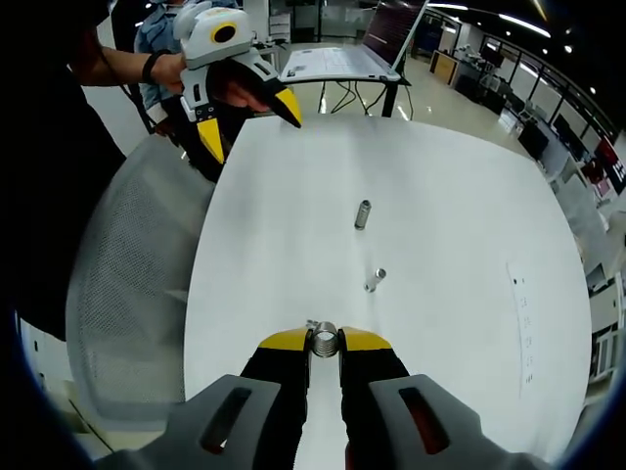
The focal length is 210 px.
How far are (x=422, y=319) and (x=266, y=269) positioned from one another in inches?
8.95

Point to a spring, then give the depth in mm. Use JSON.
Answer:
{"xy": [325, 339], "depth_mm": 112}

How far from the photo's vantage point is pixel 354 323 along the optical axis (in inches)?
9.67

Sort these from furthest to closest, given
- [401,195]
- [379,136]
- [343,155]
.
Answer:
[379,136] > [343,155] > [401,195]

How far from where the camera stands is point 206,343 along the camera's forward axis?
0.737 ft

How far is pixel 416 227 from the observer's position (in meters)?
0.315

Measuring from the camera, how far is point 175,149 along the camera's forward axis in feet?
0.894

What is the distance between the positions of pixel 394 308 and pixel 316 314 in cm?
10.4

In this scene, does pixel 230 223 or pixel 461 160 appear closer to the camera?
pixel 230 223

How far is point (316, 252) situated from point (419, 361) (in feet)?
0.696

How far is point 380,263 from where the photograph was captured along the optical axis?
0.936ft

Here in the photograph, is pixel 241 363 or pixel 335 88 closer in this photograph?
pixel 241 363

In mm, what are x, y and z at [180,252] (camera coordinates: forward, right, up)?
(294, -238, -22)

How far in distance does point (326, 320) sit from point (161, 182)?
32.6 centimetres

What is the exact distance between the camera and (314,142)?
414 mm

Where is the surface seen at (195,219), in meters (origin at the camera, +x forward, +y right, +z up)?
(0.318, -0.222, 0.034)

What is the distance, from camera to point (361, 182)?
358 mm

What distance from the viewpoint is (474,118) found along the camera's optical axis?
7.178 ft
